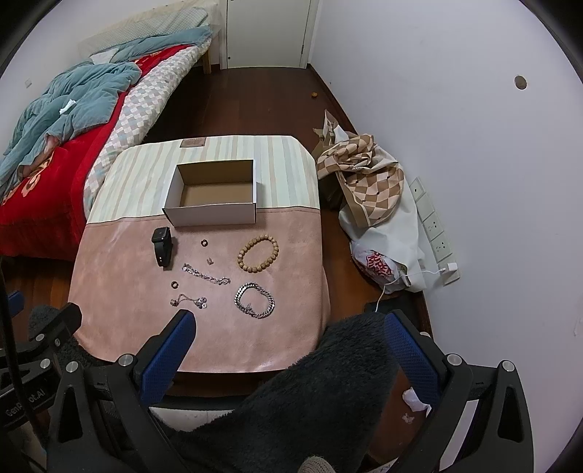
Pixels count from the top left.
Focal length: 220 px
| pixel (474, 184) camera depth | 52 cm |
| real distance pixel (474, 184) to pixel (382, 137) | 63 cm |
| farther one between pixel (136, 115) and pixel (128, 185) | pixel (136, 115) |
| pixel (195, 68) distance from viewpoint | 169 cm |
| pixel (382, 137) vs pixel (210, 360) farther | pixel (382, 137) |
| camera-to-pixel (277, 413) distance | 25 cm |
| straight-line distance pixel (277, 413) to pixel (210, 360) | 15 cm |
